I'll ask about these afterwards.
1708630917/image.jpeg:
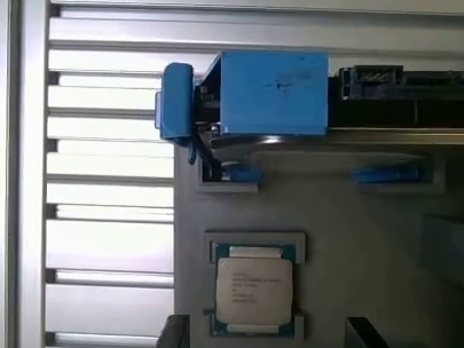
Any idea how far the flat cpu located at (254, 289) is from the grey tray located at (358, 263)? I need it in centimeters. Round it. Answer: The 3D distance between the flat cpu located at (254, 289) and the grey tray located at (358, 263) comes to 6 cm.
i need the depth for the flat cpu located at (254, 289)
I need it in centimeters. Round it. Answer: The distance between the camera and the flat cpu located at (254, 289) comes out to 25 cm.
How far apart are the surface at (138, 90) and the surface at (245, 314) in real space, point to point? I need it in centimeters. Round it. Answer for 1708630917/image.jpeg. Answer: Measured in 3D, the distance from the surface at (138, 90) to the surface at (245, 314) is 14 cm.
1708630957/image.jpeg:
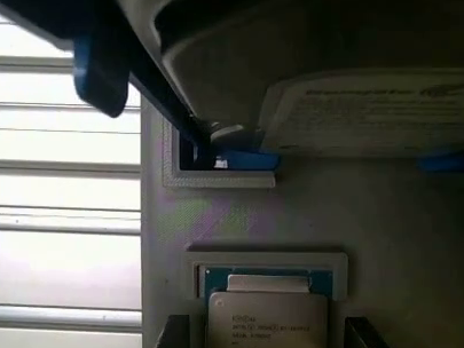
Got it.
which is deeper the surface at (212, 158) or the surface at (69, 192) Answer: Measured from the camera, the farther of the surface at (212, 158) and the surface at (69, 192) is the surface at (69, 192).
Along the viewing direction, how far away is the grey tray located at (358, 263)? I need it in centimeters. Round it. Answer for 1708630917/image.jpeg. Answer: From the lens, the grey tray located at (358, 263) is about 26 cm away.
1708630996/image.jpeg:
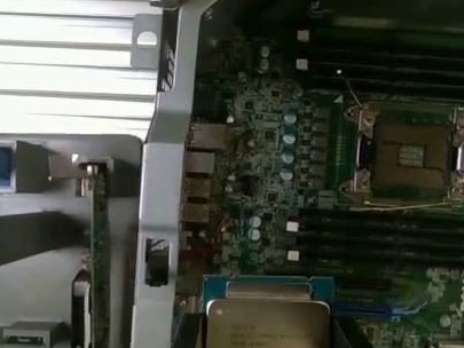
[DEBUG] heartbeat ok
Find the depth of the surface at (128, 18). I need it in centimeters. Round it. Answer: The surface at (128, 18) lies at roughly 36 cm from the camera.
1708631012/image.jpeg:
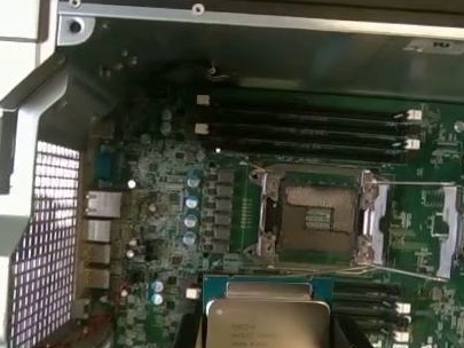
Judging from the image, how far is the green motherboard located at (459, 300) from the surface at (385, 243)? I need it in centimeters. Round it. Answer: The vector from the green motherboard located at (459, 300) to the surface at (385, 243) has a length of 7 cm.
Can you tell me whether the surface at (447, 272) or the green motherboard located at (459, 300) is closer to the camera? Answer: In the comparison between the surface at (447, 272) and the green motherboard located at (459, 300), the closer to the camera is the surface at (447, 272).
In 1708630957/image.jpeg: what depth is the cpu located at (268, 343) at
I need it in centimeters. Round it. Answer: The cpu located at (268, 343) is at a depth of 15 cm.
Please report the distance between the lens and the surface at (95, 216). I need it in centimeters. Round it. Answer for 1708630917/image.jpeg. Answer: From where the picture was taken, the surface at (95, 216) is about 27 cm away.
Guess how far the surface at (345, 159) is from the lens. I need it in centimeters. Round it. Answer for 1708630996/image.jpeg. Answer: From the lens, the surface at (345, 159) is about 34 cm away.
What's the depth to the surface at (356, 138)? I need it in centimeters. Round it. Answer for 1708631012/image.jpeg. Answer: The range from the camera to the surface at (356, 138) is 33 cm.
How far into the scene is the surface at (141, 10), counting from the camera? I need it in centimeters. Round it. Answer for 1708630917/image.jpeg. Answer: The distance from the camera to the surface at (141, 10) is 27 cm.
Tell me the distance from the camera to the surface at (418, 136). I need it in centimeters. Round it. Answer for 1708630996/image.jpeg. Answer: The surface at (418, 136) lies at roughly 34 cm from the camera.
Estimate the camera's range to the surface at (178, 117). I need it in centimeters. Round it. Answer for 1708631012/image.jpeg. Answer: The depth of the surface at (178, 117) is 34 cm.
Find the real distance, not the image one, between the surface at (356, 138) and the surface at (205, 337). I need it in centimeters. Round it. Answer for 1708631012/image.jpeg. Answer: From the surface at (356, 138) to the surface at (205, 337) it is 23 cm.
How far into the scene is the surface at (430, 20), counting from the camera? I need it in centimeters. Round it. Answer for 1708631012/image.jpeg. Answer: The distance between the camera and the surface at (430, 20) comes out to 18 cm.
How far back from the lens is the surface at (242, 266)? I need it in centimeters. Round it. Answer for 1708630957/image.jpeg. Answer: The surface at (242, 266) lies at roughly 16 cm from the camera.
